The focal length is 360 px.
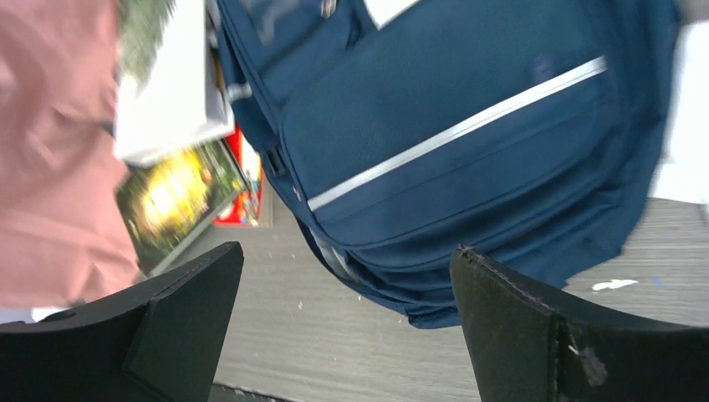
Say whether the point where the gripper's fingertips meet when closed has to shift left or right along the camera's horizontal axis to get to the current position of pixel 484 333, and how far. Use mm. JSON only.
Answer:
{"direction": "right", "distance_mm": 44}

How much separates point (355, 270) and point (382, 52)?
0.610 feet

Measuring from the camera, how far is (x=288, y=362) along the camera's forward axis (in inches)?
17.00

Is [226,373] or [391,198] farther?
[226,373]

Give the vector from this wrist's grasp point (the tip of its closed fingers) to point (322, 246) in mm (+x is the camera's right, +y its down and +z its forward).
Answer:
(-23, 21, 193)

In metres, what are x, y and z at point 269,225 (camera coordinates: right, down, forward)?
(-0.097, 0.024, 0.438)

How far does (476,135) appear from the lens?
25.2 centimetres

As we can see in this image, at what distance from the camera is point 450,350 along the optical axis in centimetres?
34.5

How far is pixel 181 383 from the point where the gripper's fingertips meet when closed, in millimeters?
74

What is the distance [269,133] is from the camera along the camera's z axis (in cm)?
39.7

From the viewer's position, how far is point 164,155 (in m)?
0.471

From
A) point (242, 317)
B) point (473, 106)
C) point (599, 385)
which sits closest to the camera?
point (599, 385)

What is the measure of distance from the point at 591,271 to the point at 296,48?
325mm

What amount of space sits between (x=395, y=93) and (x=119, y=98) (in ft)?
1.306

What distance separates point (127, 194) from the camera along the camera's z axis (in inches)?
20.62

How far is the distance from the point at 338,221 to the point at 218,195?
20.3 centimetres

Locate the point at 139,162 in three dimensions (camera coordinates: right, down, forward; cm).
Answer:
(-29.2, -6.0, 49.7)

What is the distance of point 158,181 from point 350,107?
1.066 feet

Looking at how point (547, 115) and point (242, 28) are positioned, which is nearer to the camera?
point (547, 115)

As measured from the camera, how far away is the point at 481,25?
253 mm

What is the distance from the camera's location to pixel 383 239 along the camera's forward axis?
292mm

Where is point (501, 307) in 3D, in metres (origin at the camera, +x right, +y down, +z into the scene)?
(0.041, 0.028, 0.099)

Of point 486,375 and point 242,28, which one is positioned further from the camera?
point 242,28

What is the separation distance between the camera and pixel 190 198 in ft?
1.515

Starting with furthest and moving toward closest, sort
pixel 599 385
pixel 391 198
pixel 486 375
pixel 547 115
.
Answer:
1. pixel 391 198
2. pixel 547 115
3. pixel 486 375
4. pixel 599 385

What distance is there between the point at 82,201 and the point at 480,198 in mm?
619

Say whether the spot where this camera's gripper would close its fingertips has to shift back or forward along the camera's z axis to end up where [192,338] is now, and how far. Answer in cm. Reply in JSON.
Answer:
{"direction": "back", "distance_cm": 4.5}
